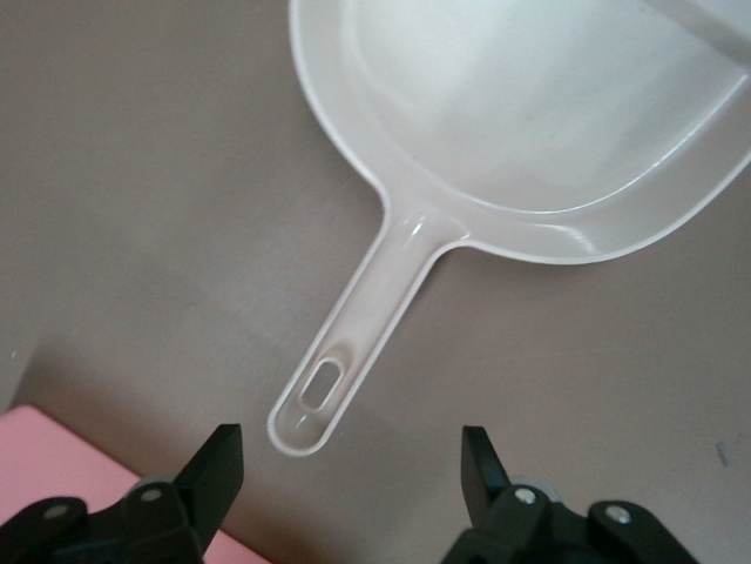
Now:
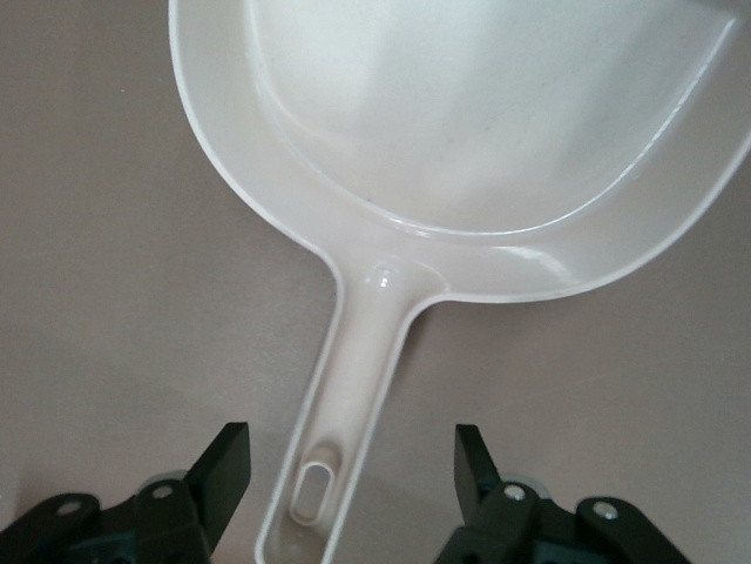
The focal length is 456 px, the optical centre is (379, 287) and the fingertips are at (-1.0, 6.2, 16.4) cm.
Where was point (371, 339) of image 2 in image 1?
[399, 268]
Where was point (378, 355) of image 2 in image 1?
[402, 282]
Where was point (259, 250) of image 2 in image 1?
[308, 181]
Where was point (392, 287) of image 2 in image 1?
[425, 230]
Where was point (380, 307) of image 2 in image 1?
[412, 244]
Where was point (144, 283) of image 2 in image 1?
[197, 188]
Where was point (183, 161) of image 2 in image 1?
[260, 85]
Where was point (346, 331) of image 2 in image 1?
[380, 258]
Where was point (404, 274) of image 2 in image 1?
[437, 222]
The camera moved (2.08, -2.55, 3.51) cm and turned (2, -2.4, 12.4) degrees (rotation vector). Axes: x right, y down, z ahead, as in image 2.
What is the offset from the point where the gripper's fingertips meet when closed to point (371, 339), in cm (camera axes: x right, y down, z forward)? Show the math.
Same point in image 1: (399, 268)
Lens distortion: small
Corrected for the turn = (399, 268) rotated by (-2, 2.4, -12.4) degrees = (415, 278)
Shift in y = 278 - 339 = -61 px
Pixels from centre = 278 - 287 = -9 px
Depth = (focal length * move down - pixels from centre * move ahead) / shift = (456 * (-2.55) - (-9) * 3.51) / (-61) = (-1162.8 - (-31.59)) / (-61) = -1131.21 / (-61) = 18.5 cm
Right of the camera = (x - centre x) * depth / focal length = (371 - 379) * 18.5 / 456 = -0.3 cm
Down from the camera = (y - centre y) * depth / focal length = (339 - 287) * 18.5 / 456 = 2.1 cm
Offset = (right, down, depth) - fingertips = (-0.3, 2.1, 18.5) - (-1.0, 6.2, 16.4) = (0.7, -4.1, 2.1) cm
Between the fingers? no
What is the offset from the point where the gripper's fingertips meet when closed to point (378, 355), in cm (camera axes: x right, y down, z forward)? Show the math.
Same point in image 1: (402, 282)
Lens distortion: small
Corrected for the turn = (402, 282) rotated by (-2, 2.4, -12.4) degrees = (421, 291)
Shift in y = 291 - 355 = -64 px
Pixels from centre = 291 - 287 = 4 px
Depth = (focal length * move down - pixels from centre * move ahead) / shift = (456 * (-2.55) - 4 * 3.51) / (-64) = (-1162.8 - 14.04) / (-64) = -1176.84 / (-64) = 18.4 cm
Right of the camera = (x - centre x) * depth / focal length = (378 - 379) * 18.4 / 456 = 0.0 cm
Down from the camera = (y - centre y) * depth / focal length = (355 - 287) * 18.4 / 456 = 2.7 cm
Offset = (right, down, depth) - fingertips = (0.0, 2.7, 18.4) - (-1.0, 6.2, 16.4) = (1.0, -3.5, 2.0) cm
Between the fingers? no
